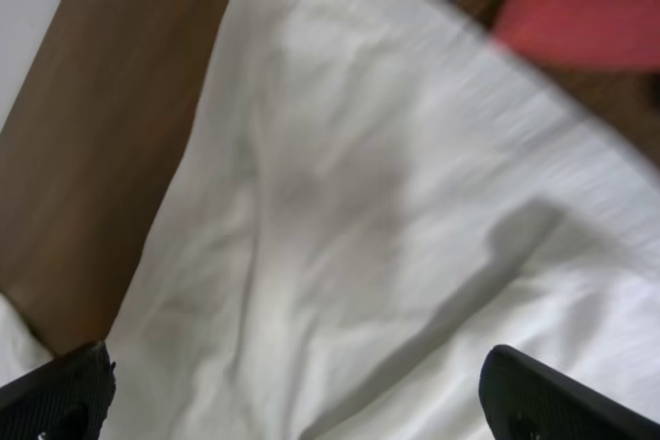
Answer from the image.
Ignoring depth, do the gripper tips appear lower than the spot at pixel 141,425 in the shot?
No.
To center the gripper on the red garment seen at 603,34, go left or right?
Pretty sure it's right.
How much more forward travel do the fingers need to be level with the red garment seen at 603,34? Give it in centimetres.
About 7.2 centimetres, forward only.
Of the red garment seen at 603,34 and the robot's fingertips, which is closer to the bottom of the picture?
The robot's fingertips are nearer the bottom of the picture than the red garment seen at 603,34.
